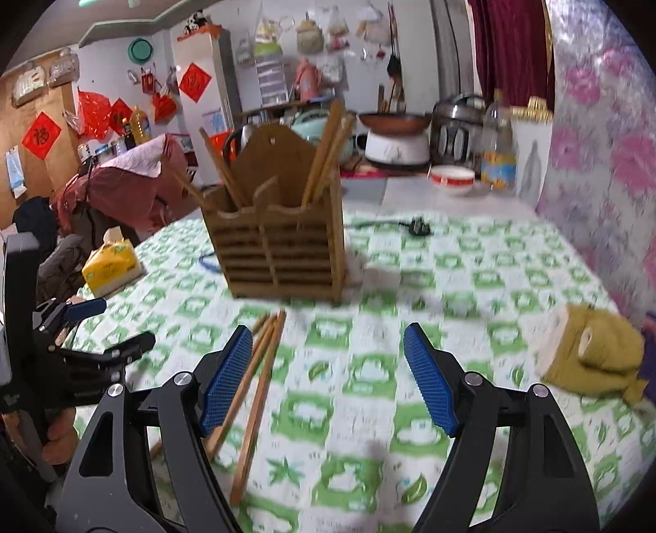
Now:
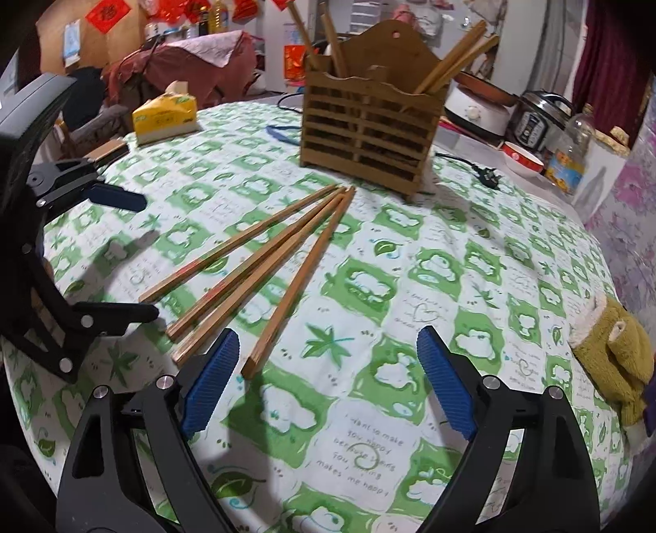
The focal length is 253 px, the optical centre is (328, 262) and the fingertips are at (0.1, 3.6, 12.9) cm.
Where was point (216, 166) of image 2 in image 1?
[165, 319]
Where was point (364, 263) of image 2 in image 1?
[301, 393]
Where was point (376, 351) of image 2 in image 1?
[324, 468]
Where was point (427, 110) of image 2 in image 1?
[319, 218]
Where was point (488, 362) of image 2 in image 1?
[434, 446]
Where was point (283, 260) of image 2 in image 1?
[237, 408]
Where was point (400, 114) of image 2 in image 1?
[297, 231]
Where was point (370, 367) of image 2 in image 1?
[322, 481]
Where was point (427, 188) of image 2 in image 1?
[354, 279]
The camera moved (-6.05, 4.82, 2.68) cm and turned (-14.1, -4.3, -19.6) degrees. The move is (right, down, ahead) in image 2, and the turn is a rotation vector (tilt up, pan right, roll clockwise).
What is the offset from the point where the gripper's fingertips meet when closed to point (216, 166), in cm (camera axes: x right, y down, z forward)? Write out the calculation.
Same point in image 1: (165, 319)
Lens distortion: too large to triangulate
Depth ≈ 26.8 cm
Right of the camera ≈ -13.6 cm
Down from the camera ≈ -11.7 cm
Offset = (right, down, depth) - fingertips = (-13.6, -11.7, 26.8) - (0.1, 3.6, 12.9) = (-13.7, -15.3, 13.9) cm
Between the fingers? no
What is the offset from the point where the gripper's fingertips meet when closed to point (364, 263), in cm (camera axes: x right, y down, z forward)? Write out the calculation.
Same point in image 1: (301, 393)
Lens distortion: too large to triangulate
Depth ≈ 18.4 cm
Right of the camera = (x - centre x) × depth / focal length = (364 - 328) × 18.4 / 253 = 2.6 cm
Down from the camera = (y - centre y) × depth / focal length = (263 - 262) × 18.4 / 253 = 0.1 cm
Offset = (right, down, depth) - fingertips = (2.6, 0.1, 18.4) - (0.1, 3.6, 12.9) = (2.5, -3.5, 5.5) cm
Between the fingers? no
